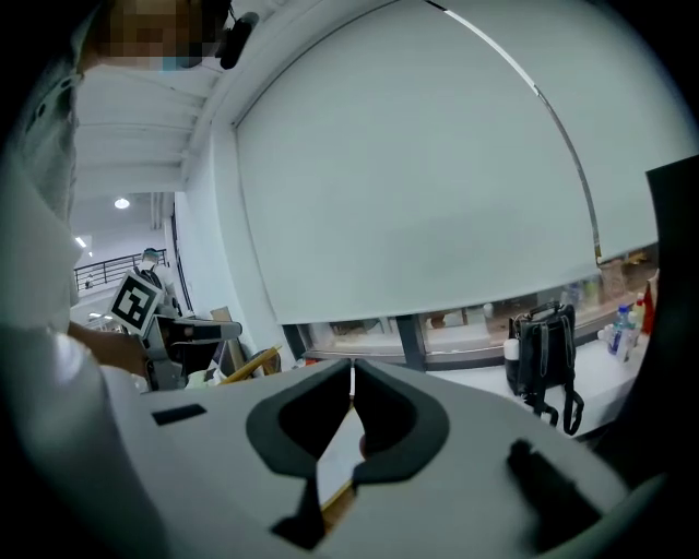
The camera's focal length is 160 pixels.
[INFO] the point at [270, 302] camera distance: 112 cm
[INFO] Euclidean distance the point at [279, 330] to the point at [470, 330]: 127 cm
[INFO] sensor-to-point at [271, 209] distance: 92 cm
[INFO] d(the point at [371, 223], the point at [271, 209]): 68 cm
